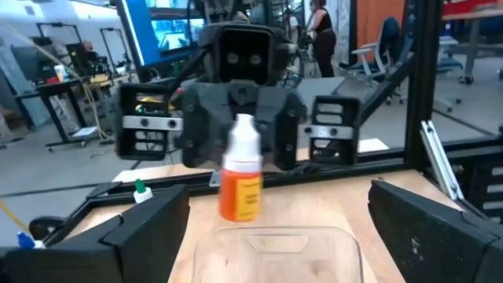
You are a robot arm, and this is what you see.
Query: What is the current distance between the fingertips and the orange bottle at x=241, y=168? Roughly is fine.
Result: 2 centimetres.
